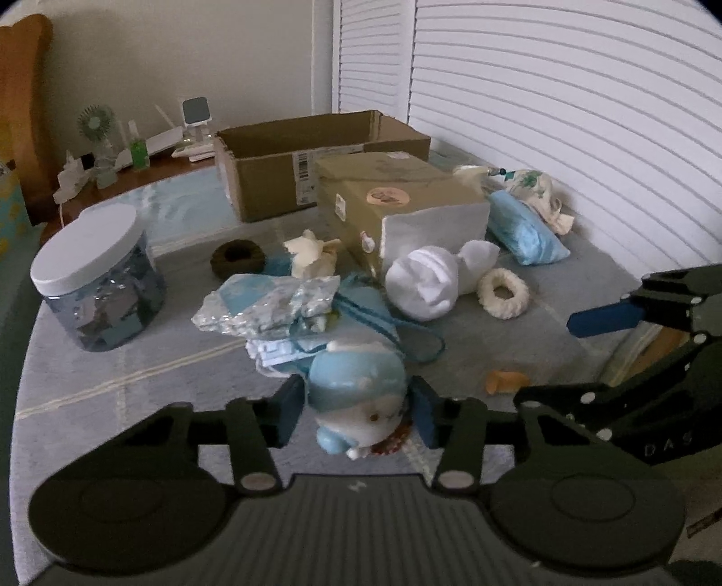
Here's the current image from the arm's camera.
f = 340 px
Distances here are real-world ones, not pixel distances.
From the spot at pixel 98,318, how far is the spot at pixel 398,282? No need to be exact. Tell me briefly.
Best guess: 0.21 m.

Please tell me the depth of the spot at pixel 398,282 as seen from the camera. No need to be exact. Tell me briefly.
About 0.20 m from the camera.

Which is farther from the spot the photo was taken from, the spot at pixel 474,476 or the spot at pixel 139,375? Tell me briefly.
The spot at pixel 139,375 is the farther one.

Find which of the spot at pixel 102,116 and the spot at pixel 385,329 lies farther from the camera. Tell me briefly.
It would be the spot at pixel 102,116.

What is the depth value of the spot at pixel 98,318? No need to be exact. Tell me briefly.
0.18 m from the camera.

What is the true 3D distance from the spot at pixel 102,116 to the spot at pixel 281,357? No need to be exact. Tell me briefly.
Looks like 0.78 m.

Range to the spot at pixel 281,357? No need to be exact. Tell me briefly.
It's 0.17 m away.

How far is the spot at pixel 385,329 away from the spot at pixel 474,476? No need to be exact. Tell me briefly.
0.12 m

